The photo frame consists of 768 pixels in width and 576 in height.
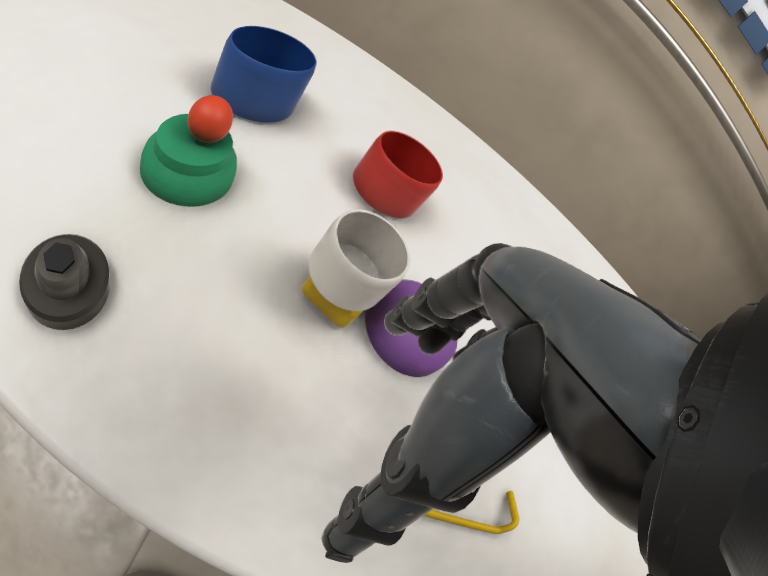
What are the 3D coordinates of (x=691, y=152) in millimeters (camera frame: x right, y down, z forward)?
(1481, -653, 1380)

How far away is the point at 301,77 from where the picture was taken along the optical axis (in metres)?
0.40

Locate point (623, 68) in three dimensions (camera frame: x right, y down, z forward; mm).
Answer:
(1050, -963, 1288)

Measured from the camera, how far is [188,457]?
0.745 ft

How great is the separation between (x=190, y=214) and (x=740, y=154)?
6.635ft

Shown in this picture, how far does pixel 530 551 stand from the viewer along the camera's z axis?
32.7 cm

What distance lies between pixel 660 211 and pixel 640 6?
3.472ft

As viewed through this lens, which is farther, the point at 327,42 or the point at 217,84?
the point at 327,42

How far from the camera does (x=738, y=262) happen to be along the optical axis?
158.9cm

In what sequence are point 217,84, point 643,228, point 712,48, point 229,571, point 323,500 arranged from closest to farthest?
point 229,571 → point 323,500 → point 217,84 → point 712,48 → point 643,228

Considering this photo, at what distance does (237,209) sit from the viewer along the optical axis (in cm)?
35.4

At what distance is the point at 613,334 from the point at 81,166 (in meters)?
0.41

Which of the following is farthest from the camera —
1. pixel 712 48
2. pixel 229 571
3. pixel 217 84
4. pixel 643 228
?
pixel 643 228

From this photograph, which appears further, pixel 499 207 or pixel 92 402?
pixel 499 207

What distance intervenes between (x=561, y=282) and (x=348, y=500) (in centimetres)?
10.1

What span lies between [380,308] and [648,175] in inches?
73.39

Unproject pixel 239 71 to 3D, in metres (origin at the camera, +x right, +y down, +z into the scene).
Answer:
(-0.162, -0.243, 0.370)

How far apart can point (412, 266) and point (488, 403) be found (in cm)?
36.9

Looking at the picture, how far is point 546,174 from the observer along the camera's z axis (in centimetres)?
177.4

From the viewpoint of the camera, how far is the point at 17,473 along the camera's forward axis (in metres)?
0.57

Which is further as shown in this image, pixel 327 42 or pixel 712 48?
pixel 712 48

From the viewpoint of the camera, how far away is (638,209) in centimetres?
169.0

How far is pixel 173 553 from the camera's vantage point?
0.71 m
